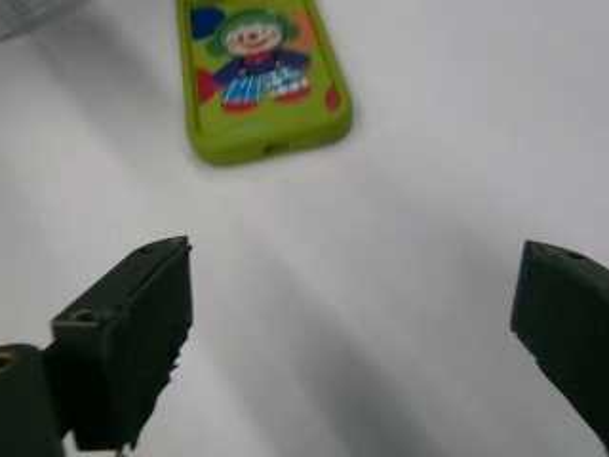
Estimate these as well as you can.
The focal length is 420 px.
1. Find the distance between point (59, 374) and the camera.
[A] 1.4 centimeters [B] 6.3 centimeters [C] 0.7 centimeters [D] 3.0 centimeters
B
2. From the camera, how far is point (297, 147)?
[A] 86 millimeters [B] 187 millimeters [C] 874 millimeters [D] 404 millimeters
B
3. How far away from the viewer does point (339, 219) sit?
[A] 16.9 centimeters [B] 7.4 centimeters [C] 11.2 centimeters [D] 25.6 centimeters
A
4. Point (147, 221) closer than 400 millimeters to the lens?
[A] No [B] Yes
B
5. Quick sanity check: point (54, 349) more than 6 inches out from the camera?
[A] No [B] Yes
A
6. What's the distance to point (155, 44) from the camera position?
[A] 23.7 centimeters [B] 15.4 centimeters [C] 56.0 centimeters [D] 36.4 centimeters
A
